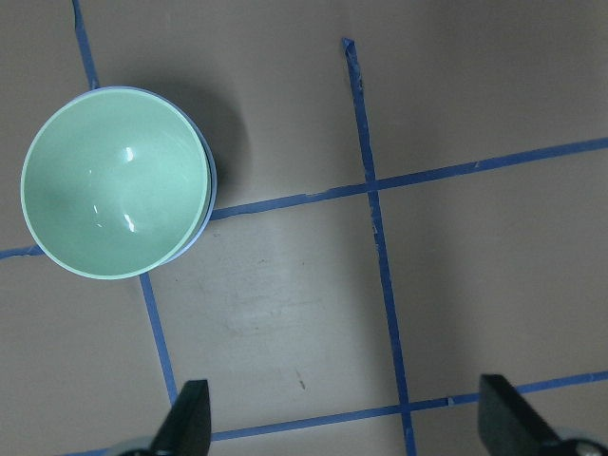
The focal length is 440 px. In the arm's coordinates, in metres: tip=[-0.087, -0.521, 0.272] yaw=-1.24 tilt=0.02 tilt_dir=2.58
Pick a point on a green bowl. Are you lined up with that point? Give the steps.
Green bowl: pixel (119, 173)
Going straight down, the gripper lands at: (326, 251)
Offset right in the picture ≈ -0.195 m
Offset up in the picture ≈ 0.082 m
Picture right, in the arm's axes = (cos(yaw), sin(yaw)) = (cos(-1.24), sin(-1.24)) = (0.325, -0.946)
Picture up, in the arm's axes = (-sin(yaw), cos(yaw)) = (0.946, 0.325)
Move = offset right × picture right + offset up × picture up = -0.195 × (0.325, -0.946) + 0.082 × (0.946, 0.325) = (0.014, 0.211) m
Target = tip + move = (-0.087, -0.521) + (0.014, 0.211) = (-0.073, -0.310) m
Length of the move = √(0.014² + 0.211²) = 0.211 m
Lined up (within 0.02 m)? 0.211 ≥ 0.02, so no
